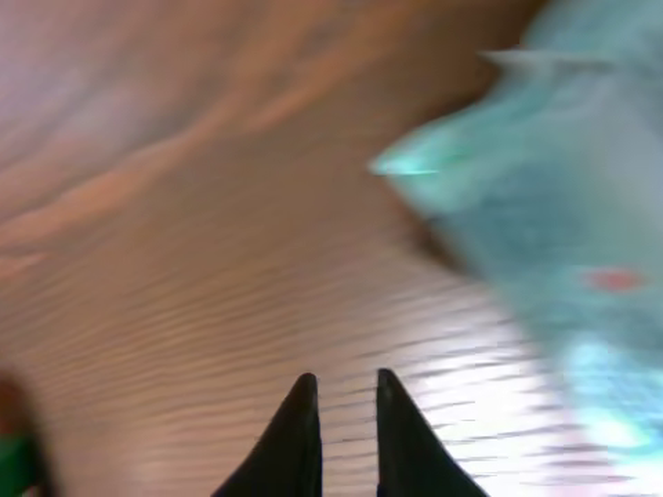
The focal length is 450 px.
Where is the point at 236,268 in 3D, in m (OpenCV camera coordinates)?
(-0.034, 0.007, 0.161)

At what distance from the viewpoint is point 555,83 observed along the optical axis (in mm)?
102

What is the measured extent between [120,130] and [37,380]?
0.160 meters

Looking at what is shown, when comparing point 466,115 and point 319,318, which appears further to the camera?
point 319,318

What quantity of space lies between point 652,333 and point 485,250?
0.138 feet

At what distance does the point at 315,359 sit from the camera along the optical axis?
15.2cm

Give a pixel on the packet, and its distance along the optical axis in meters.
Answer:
(648, 207), 0.098 meters

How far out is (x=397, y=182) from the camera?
0.413ft

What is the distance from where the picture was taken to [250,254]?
0.514ft

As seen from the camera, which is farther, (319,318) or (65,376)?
(65,376)

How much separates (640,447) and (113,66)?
209 millimetres

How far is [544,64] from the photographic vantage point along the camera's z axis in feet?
0.337

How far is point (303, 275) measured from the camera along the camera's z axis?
0.147 metres

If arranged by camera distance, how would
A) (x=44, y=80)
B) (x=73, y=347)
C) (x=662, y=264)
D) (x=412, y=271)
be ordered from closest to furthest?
(x=662, y=264), (x=412, y=271), (x=44, y=80), (x=73, y=347)

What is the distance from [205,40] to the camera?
0.149 m

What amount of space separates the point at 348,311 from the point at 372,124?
5.7 centimetres

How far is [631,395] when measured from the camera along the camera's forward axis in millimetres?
107

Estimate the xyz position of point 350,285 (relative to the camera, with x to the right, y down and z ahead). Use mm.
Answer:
(6, 11, 140)
